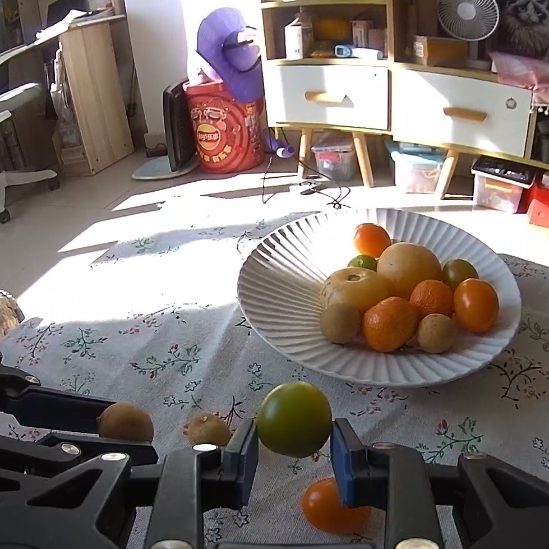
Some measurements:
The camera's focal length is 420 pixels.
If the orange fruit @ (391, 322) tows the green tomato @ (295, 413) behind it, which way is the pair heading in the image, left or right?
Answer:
right
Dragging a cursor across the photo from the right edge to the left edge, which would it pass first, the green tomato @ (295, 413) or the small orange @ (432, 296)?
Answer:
the small orange
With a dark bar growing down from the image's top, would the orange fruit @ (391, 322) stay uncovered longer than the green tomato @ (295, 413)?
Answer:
no
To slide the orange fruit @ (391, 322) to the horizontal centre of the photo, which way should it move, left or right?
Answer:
left
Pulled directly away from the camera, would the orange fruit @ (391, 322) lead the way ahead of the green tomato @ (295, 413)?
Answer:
yes
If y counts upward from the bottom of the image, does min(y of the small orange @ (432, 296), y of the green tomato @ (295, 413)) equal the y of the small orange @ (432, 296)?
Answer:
no
